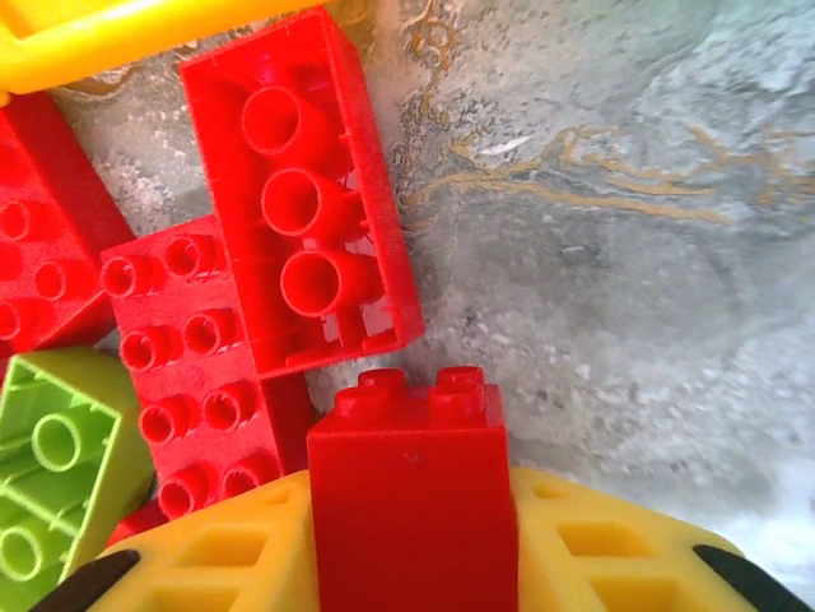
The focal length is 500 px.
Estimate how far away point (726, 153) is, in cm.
9.7
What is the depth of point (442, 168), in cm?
11.0
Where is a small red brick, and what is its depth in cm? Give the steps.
Location: (410, 497)
Opposite edges: (311, 494), (509, 488)
Size in pixels = sqrt((509 - 311)**2 + (494 - 488)**2) = 198 px
Actual size ~ 3.0 cm
Depth = focal length * actual size / size in pixels = 500 * 3.0 / 198 = 7.6 cm
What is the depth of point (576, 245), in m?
0.104
